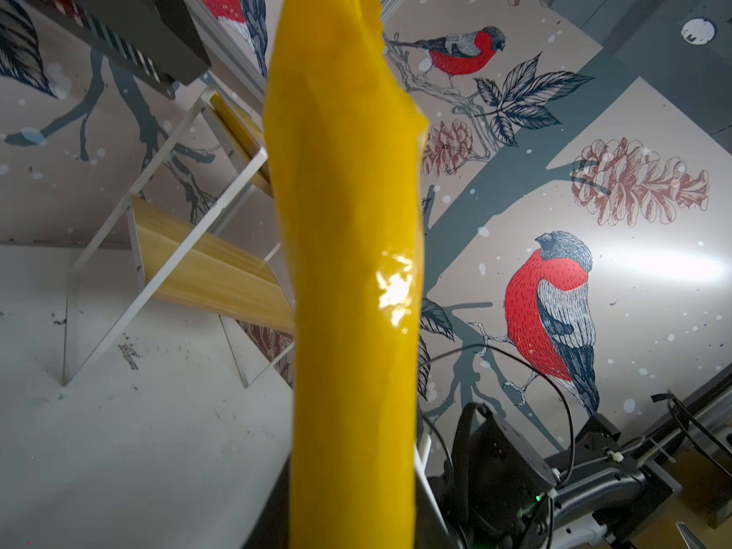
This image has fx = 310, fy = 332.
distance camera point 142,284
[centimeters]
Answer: 34
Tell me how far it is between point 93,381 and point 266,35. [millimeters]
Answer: 600
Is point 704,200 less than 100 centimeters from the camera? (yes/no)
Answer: yes
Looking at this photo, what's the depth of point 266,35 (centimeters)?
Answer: 56
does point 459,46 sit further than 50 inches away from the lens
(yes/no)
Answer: no
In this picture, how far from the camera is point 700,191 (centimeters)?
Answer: 63
